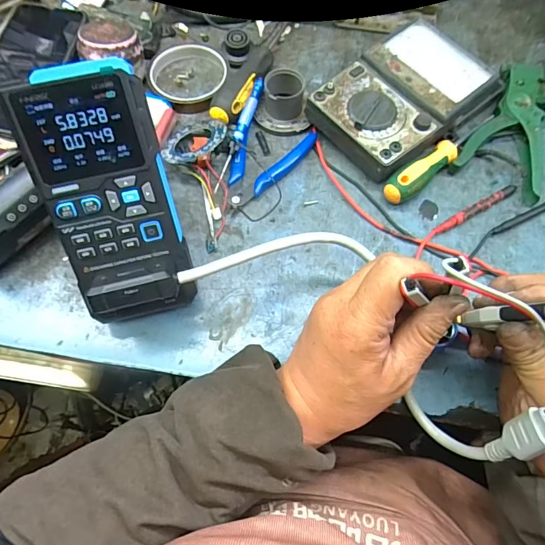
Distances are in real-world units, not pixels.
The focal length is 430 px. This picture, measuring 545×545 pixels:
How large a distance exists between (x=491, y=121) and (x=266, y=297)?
0.973 feet

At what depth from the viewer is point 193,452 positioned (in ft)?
0.891

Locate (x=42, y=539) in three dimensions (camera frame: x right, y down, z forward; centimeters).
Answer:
(-14.0, 16.2, 25.8)

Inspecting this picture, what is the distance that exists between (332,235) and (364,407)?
0.424ft

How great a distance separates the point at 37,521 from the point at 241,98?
0.387m

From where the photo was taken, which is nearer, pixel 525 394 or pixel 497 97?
pixel 525 394

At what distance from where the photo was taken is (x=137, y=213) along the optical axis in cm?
31.0

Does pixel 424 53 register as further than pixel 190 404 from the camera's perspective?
Yes

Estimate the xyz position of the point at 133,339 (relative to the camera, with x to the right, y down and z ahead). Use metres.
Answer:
(-0.118, 0.057, 0.362)

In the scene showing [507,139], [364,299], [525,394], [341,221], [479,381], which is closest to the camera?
[364,299]

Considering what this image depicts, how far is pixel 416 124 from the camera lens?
15.91 inches

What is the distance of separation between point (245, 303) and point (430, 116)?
0.808 ft

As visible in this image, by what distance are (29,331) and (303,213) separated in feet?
0.866

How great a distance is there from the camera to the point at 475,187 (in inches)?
16.65

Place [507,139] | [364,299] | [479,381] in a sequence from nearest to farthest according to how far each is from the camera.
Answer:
[364,299] < [479,381] < [507,139]

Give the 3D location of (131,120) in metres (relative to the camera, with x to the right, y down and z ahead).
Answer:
(-0.093, -0.101, 0.284)

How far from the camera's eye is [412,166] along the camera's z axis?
1.312 ft

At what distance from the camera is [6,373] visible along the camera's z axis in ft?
1.235

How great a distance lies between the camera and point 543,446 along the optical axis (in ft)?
0.803

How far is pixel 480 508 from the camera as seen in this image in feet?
1.194

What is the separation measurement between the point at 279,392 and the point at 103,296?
139 mm

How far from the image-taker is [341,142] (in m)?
0.419

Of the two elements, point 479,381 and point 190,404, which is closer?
point 190,404
